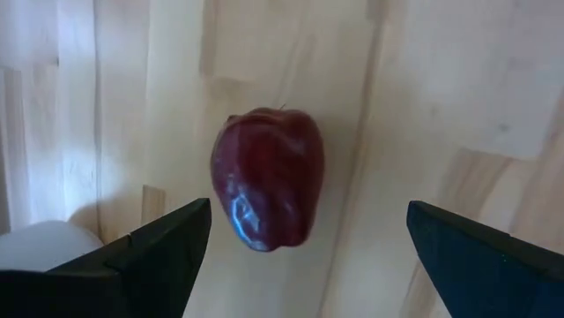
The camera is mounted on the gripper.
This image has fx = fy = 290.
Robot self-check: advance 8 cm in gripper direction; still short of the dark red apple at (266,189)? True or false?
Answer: False
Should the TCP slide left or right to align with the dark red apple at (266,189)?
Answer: left
